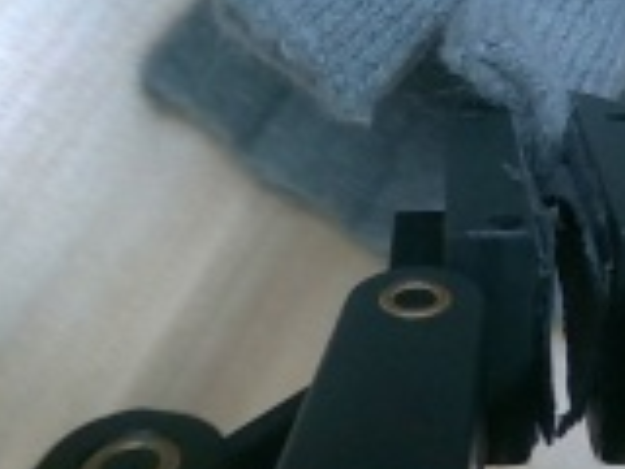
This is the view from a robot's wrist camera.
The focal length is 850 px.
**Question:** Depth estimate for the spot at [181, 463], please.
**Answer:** Judging by eye, the spot at [181, 463] is 6.5 cm from the camera.

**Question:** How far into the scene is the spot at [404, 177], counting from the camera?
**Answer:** From the lens, the spot at [404, 177] is about 14.4 cm away.

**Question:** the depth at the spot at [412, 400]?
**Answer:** From where the picture was taken, the spot at [412, 400] is about 6.4 cm away.

